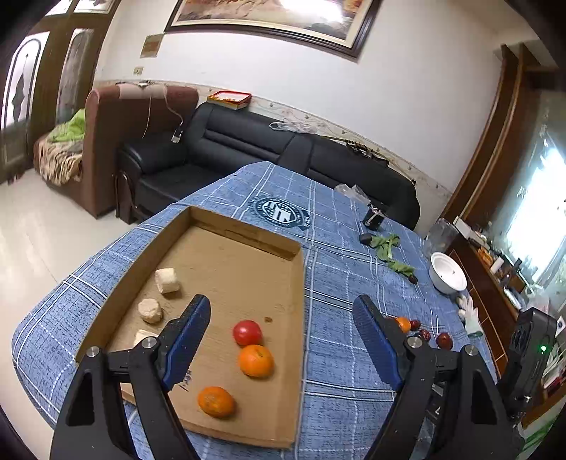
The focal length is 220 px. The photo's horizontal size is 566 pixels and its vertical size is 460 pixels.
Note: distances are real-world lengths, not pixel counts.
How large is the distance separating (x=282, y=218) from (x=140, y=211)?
1137mm

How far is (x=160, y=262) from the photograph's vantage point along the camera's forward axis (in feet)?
0.872

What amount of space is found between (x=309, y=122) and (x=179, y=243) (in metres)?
1.491

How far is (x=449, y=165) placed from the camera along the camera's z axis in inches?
51.07

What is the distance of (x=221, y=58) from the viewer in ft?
4.298

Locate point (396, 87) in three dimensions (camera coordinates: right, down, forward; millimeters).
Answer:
(840, -1105, 1148)

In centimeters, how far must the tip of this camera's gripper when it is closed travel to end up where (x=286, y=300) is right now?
17.9

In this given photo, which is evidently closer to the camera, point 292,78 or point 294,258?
point 294,258

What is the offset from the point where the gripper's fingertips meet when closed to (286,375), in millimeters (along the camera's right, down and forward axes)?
(5, 113, 70)

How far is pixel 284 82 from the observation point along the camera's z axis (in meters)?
1.346

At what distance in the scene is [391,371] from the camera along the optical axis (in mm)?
62

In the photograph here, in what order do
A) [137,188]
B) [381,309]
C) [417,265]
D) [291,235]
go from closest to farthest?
[381,309]
[291,235]
[417,265]
[137,188]

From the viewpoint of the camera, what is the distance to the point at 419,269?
1.748ft

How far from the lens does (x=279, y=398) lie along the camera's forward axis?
182 millimetres

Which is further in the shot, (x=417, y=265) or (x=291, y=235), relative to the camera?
(x=417, y=265)

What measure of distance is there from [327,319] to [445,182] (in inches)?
69.31

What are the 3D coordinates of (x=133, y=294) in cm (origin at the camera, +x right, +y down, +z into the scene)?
(-17.5, 6.6, 20.8)

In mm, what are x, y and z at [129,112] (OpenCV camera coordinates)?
(-950, -782, 933)

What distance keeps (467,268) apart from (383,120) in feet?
3.799

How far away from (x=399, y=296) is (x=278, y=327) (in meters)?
0.285

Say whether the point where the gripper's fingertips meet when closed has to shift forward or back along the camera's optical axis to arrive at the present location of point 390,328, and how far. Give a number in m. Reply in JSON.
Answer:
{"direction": "back", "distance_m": 0.051}

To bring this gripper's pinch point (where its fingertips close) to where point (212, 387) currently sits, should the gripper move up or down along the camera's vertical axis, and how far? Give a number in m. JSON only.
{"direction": "down", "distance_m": 0.099}

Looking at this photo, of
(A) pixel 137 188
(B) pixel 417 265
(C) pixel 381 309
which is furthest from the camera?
(A) pixel 137 188

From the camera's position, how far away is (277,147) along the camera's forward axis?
1351 mm

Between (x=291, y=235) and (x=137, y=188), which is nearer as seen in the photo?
(x=291, y=235)

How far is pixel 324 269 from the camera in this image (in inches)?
15.36

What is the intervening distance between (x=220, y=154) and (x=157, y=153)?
1.436ft
